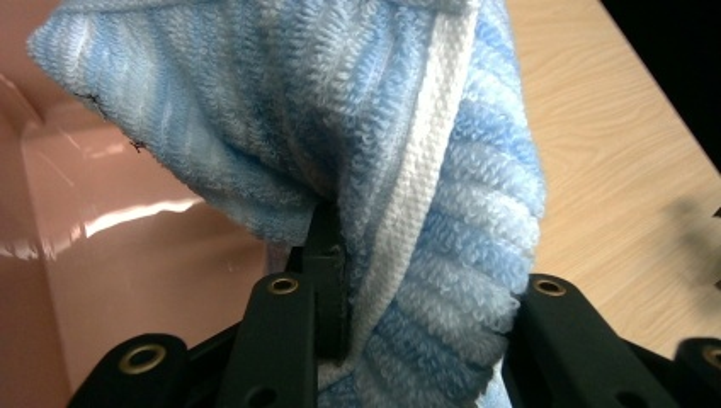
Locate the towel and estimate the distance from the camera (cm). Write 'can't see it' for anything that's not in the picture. (383, 153), 7.0 cm
